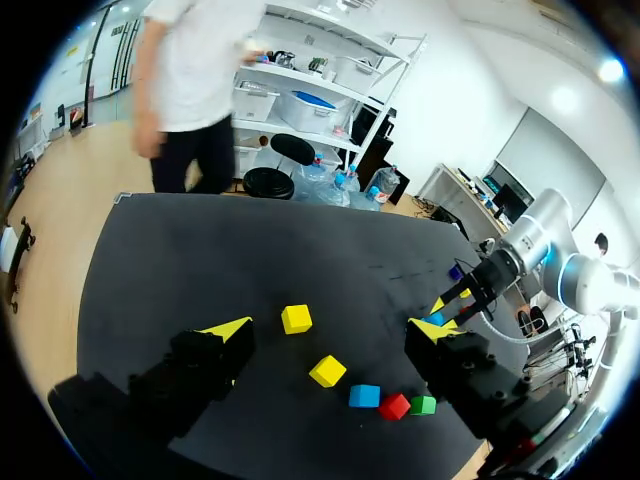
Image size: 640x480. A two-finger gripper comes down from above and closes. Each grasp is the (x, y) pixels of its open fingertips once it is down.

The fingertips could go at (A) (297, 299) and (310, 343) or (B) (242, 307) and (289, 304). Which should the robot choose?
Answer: A

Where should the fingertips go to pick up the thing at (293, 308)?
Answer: [[287, 299], [298, 346]]

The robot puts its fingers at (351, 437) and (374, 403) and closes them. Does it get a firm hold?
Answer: No

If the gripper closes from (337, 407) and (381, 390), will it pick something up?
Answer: Yes

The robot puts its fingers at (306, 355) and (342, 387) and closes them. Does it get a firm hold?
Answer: Yes

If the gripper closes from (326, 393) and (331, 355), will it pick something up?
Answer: Yes

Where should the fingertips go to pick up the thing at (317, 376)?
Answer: [[309, 359], [338, 385]]

